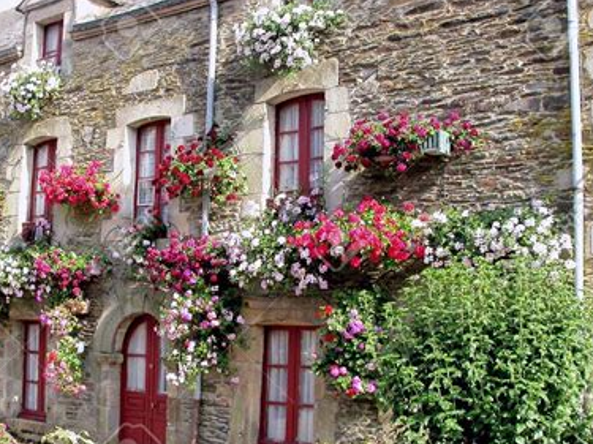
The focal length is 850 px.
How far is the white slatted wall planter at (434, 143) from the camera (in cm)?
780.5
